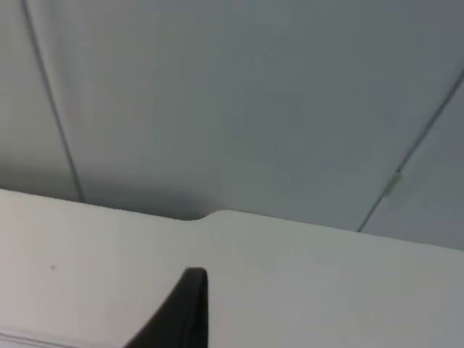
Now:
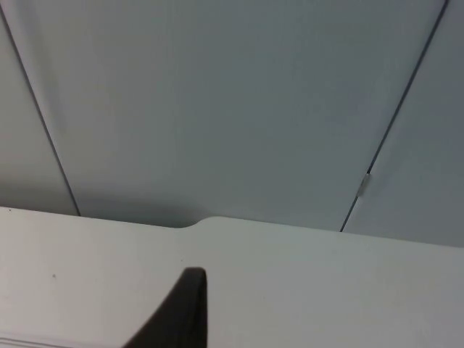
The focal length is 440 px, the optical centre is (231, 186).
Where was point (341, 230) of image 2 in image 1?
[359, 231]
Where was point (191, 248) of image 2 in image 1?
[199, 242]
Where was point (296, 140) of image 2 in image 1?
[321, 132]
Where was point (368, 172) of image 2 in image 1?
[398, 170]
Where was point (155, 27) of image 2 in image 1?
out of view
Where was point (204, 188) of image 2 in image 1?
[216, 179]
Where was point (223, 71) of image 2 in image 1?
[247, 52]
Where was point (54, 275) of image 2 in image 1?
[52, 266]
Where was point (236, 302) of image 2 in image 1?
[246, 304]
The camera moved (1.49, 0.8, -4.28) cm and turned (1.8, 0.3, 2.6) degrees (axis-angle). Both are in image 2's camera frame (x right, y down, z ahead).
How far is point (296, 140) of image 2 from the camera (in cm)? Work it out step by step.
In image 1: (321, 132)
Lens distortion: small
Corrected for the turn = (321, 132) rotated by (-1.8, -0.3, -2.6) degrees = (316, 142)
Parallax in x = 316 - 296 = 20 px
Pixels from centre = 316 - 231 = 85 px
Depth = (focal length * move right - pixels from centre * move ahead) / parallax = (440 * 1.49 - 85 * (-4.28)) / 20 = (655.6 - (-363.8)) / 20 = 1019.4 / 20 = 51.0 cm
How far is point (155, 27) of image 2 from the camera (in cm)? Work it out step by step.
In image 1: out of view, so can't triangulate
Depth: about 42.0 cm
